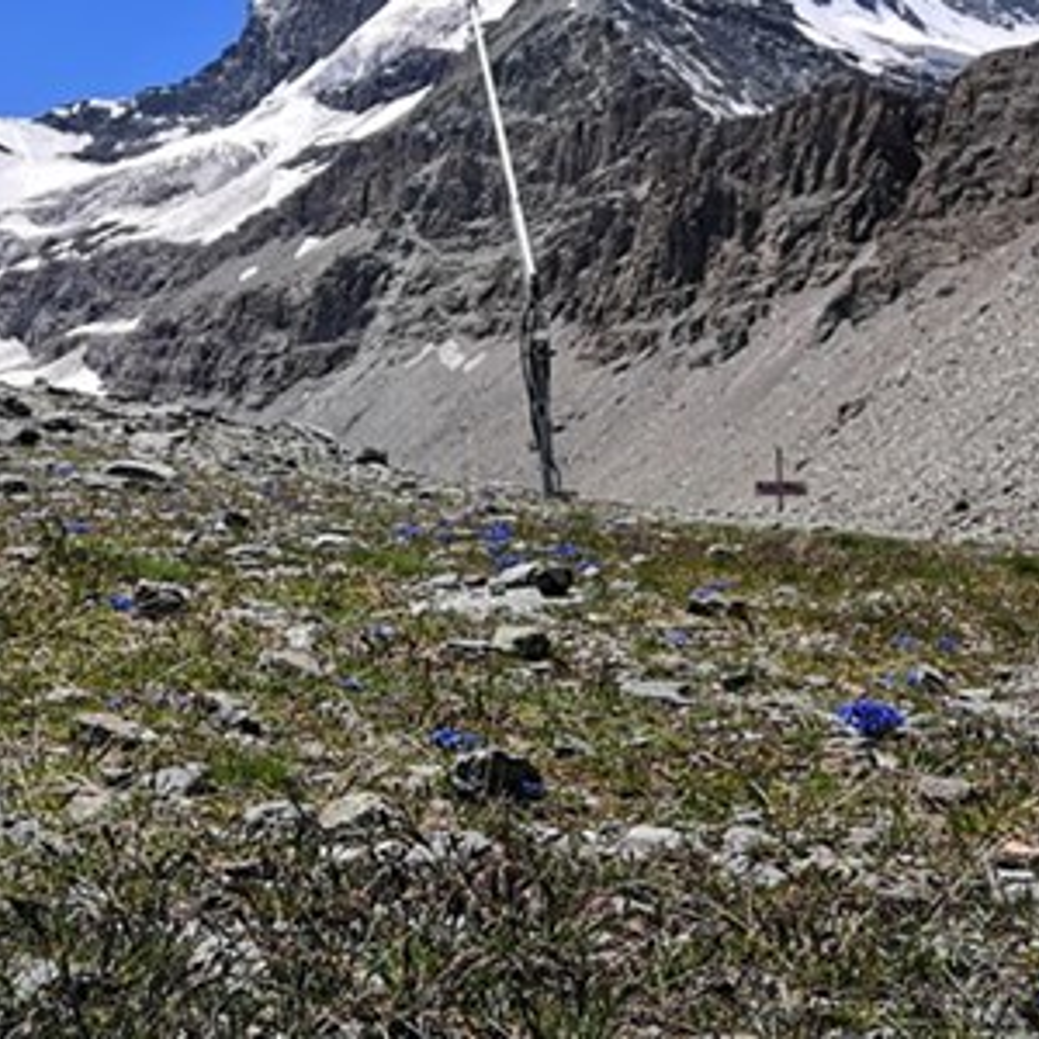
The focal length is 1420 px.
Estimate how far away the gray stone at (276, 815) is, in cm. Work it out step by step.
Edge pixels: (243, 822), (301, 810)
Actual span ~ 21.3 cm
Span in pixels = sqrt((301 - 243)**2 + (822 - 810)**2) = 59 px
Distance from the camera = focal length * actual span / span in pixels = 1420 * 21.3 / 59 = 512.6 cm
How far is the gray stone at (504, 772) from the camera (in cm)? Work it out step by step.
Edge pixels: (451, 770), (545, 787)
Actual span ~ 38.3 cm
Span in pixels = sqrt((545 - 451)**2 + (787 - 770)**2) = 96 px
Distance from the camera = focal length * actual span / span in pixels = 1420 * 38.3 / 96 = 566.5 cm
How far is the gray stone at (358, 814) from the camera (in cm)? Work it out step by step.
Edge pixels: (315, 818), (389, 806)
Actual span ~ 26.3 cm
Span in pixels = sqrt((389 - 315)**2 + (818 - 806)**2) = 75 px
Distance from the camera = focal length * actual span / span in pixels = 1420 * 26.3 / 75 = 497.9 cm
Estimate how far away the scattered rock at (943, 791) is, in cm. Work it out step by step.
Edge pixels: (916, 788), (976, 792)
Actual span ~ 25.4 cm
Span in pixels = sqrt((976 - 916)**2 + (792 - 788)**2) = 60 px
Distance from the camera = focal length * actual span / span in pixels = 1420 * 25.4 / 60 = 601.1 cm
